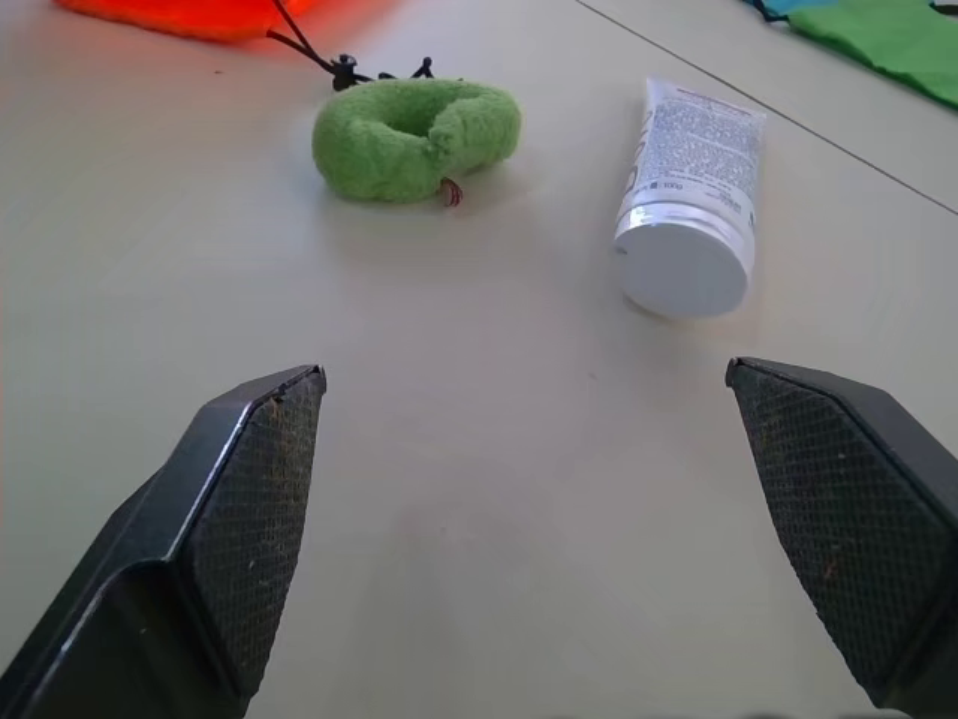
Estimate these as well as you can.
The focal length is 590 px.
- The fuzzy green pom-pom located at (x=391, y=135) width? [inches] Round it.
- Close to 3 in.
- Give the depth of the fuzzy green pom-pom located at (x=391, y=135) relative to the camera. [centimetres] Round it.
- About 19 cm from the camera.
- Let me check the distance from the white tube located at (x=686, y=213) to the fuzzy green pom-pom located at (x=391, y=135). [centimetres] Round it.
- Close to 10 cm.
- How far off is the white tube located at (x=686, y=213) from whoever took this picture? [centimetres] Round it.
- Somewhere near 17 cm.
